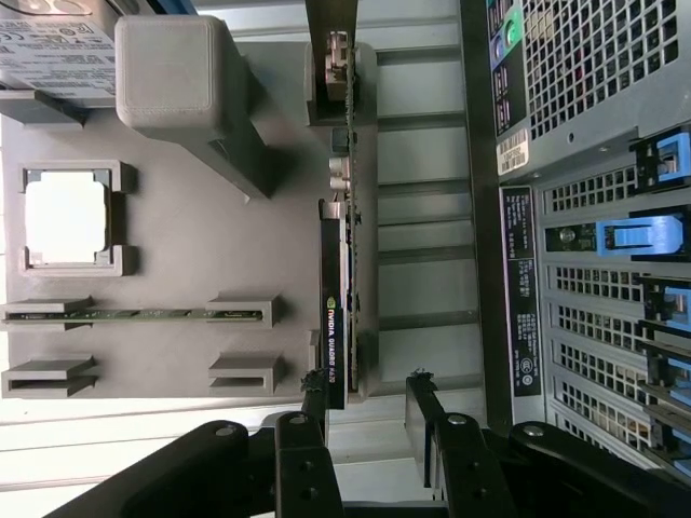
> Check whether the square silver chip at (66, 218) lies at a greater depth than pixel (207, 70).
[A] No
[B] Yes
B
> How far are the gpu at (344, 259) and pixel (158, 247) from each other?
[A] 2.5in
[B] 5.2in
B
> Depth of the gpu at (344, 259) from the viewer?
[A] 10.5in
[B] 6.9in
B
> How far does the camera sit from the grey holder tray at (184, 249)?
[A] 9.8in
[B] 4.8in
A
